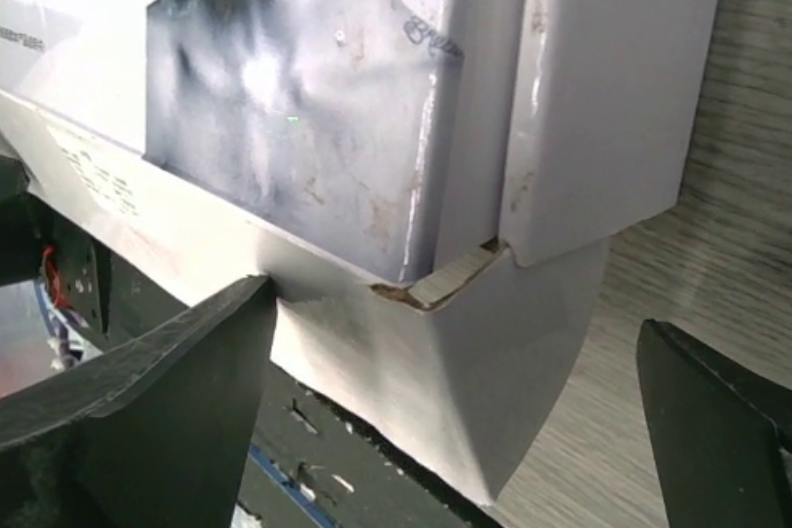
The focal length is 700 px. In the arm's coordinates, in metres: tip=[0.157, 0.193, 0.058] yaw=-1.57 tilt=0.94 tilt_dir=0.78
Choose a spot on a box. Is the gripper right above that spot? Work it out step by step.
Box: pixel (375, 119)
Going straight down, the gripper lands at: (457, 333)
Gap right in the image ≈ 0.014 m, ignoring height (the point only appears left of the landing spot because of the viewpoint)
Gap up in the image ≈ 0.047 m
Image right, in the arm's axes = (cos(yaw), sin(yaw)) = (cos(-1.57), sin(-1.57)) = (0.001, -1.000)
Image up, in the arm's axes = (-sin(yaw), cos(yaw)) = (1.000, 0.001)
Move = gap right · image right + gap up · image up = 0.014 · (0.001, -1.000) + 0.047 · (1.000, 0.001) = (0.047, -0.014) m
Target = tip + move = (0.157, 0.193) + (0.047, -0.014) = (0.204, 0.179) m
Distance to move = √(0.047² + (-0.014)²) = 0.049 m
Lined up (within 0.02 m)? 0.049 ≥ 0.02, so no
